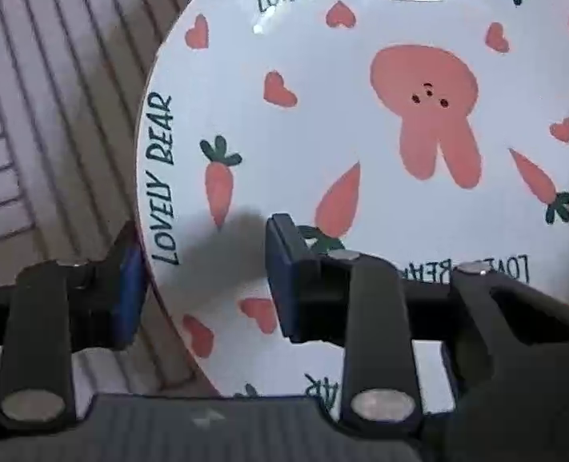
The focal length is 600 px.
Guess how far the spot at (176, 129) is from the lens. -> 6.8 inches
camera to the rabbit plate at pixel (397, 113) distance pls -> 8.1 inches
If I'm looking through this camera, how far away is the spot at (410, 406)? -> 2.7 inches
For the log: distance between the spot at (176, 129) and the rabbit plate at pixel (397, 113)? -> 3.1 inches
